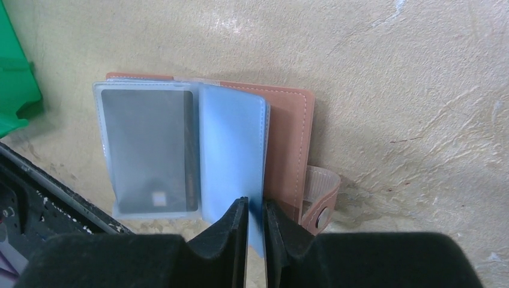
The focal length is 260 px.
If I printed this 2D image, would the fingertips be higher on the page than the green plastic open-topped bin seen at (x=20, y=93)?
no
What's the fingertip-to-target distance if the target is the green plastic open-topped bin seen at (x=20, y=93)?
about 24.8 cm
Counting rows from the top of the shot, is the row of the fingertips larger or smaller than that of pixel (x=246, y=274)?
smaller
